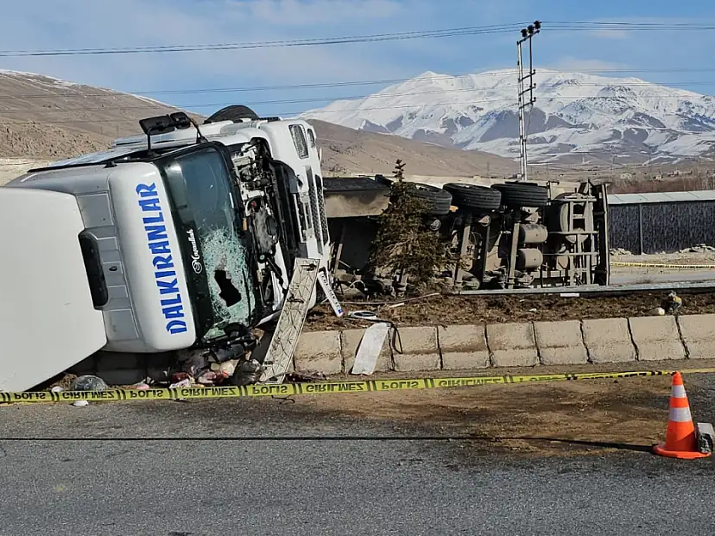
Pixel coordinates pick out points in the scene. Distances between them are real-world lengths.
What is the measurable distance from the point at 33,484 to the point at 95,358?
10.9 ft

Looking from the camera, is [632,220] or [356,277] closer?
[356,277]

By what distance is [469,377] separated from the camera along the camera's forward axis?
8999 millimetres

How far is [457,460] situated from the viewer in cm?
634

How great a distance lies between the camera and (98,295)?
829 cm

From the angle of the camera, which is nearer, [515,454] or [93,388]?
[515,454]

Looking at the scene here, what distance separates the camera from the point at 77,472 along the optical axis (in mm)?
6277

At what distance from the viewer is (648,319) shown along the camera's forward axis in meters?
9.73

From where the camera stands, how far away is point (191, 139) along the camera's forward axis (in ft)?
31.4

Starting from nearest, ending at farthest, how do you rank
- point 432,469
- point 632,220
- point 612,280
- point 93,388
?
point 432,469, point 93,388, point 612,280, point 632,220

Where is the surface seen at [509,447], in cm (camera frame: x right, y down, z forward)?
(102, 121, 659)

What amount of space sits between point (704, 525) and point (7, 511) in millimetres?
3797

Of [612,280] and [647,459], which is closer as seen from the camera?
[647,459]

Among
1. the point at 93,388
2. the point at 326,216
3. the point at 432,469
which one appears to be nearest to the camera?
the point at 432,469

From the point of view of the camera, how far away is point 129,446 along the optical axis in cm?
690

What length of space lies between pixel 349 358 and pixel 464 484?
3.83 metres

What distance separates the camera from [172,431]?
7341 millimetres

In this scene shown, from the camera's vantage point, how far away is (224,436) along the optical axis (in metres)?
7.14

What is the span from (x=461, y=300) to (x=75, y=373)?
14.5 ft

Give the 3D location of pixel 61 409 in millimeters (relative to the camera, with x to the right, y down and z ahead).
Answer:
(-2529, 1210, 8243)

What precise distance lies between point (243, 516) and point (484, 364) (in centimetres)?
459

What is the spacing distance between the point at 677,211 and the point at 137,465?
1237 inches

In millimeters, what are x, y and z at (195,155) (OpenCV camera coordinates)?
(-1447, -1003, 8645)
